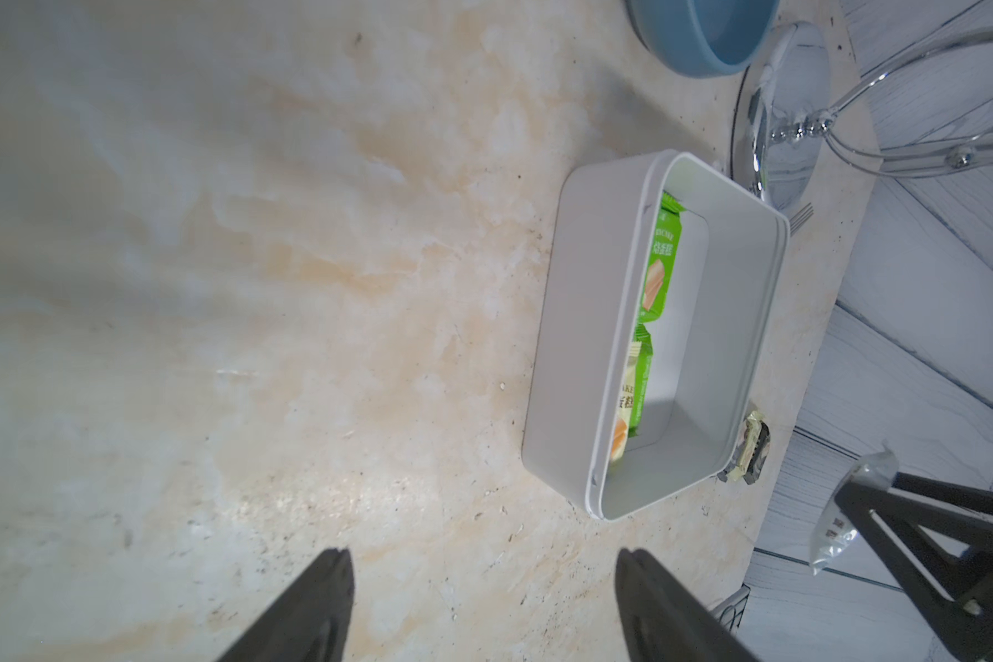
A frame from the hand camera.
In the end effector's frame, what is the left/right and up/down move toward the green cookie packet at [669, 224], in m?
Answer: Right: 0.128 m, then up: 0.044 m
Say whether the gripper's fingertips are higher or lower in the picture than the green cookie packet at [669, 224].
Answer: Lower
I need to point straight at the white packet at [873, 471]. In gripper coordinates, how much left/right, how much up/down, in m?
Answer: Right: 0.234 m, then down: 0.071 m
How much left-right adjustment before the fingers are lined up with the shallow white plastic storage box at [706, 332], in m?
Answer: Right: 0.189 m
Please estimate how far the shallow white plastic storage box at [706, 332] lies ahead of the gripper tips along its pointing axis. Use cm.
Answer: 20.5 cm
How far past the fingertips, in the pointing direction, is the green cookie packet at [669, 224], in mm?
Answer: 181 mm
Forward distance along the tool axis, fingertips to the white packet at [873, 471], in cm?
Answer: 9.8 cm
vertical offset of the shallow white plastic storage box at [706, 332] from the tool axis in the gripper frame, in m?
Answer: Down: 0.039 m
